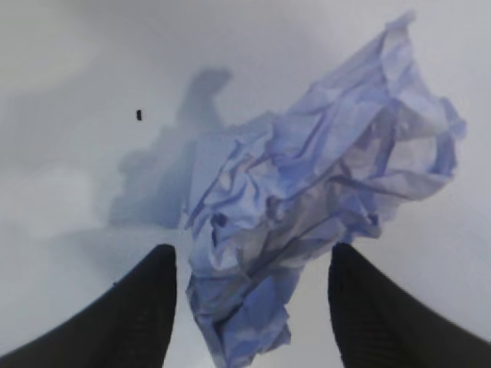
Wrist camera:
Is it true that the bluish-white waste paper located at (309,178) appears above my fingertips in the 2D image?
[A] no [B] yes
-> [B] yes
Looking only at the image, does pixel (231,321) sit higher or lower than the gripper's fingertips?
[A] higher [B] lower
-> [B] lower
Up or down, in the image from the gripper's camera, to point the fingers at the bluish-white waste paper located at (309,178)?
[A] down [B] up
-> [B] up
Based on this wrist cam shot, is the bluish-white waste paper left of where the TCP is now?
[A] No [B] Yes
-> [A] No
